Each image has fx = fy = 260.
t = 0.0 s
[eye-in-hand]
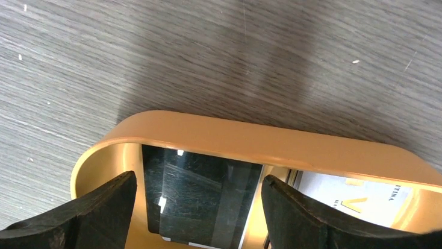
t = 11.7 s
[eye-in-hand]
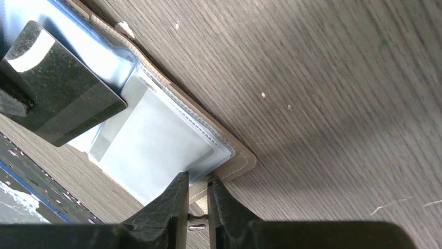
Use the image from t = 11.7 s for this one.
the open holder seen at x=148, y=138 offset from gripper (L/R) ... left 26 millimetres
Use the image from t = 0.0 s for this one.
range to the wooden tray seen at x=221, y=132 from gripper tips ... 40 millimetres
